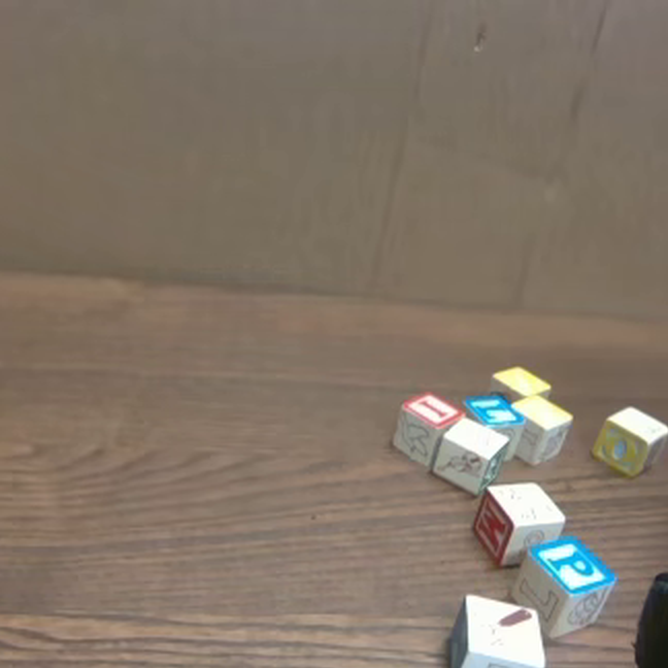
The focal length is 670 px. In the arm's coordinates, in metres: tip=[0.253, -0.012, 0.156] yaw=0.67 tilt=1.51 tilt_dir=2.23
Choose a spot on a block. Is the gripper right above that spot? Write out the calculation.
Block: at (497, 660)
Where the gripper would land: below the image
Gap right in the image: about 0.106 m
Gap up in the image: about 0.107 m
Image right, in the arm's axes = (cos(yaw), sin(yaw)) = (cos(0.67), sin(0.67)) = (0.784, 0.621)
Image up, in the arm's axes = (-sin(yaw), cos(yaw)) = (-0.621, 0.784)
Move = gap right * image right + gap up * image up = 0.106 * (0.784, 0.621) + 0.107 * (-0.621, 0.784) = (0.017, 0.150) m
Target = tip + move = (0.253, -0.012) + (0.017, 0.150) = (0.270, 0.138) m
Distance to move = sqrt(0.017^2 + 0.150^2) = 0.151 m
Lined up (within 0.02 m)? 0.151 >= 0.02, so no
